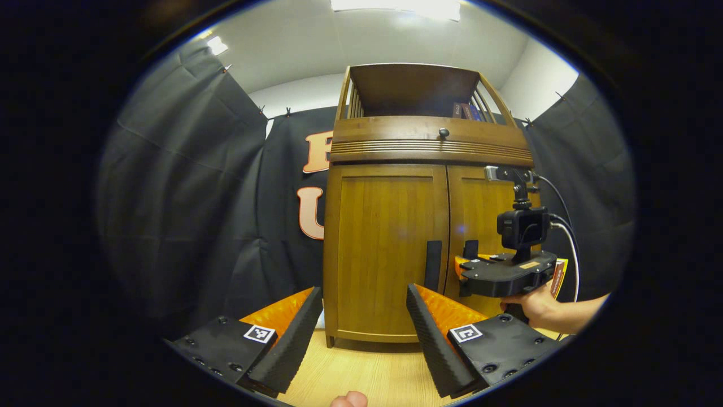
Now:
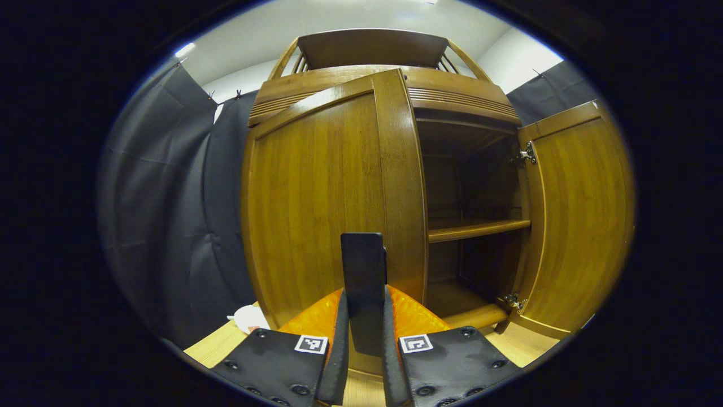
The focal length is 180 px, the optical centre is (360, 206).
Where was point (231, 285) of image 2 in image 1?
[270, 287]
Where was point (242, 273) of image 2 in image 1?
[282, 277]
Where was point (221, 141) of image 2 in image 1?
[273, 156]
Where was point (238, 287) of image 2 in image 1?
[276, 290]
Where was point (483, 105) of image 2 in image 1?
[505, 153]
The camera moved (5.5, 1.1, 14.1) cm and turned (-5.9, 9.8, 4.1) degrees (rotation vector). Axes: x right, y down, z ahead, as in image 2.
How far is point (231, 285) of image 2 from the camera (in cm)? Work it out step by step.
Match in image 1: (270, 287)
Lens distortion: too large to triangulate
Depth ≈ 73.9 cm
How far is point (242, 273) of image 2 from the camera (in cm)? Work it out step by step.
Match in image 1: (282, 277)
Lens distortion: too large to triangulate
Depth ≈ 82.3 cm
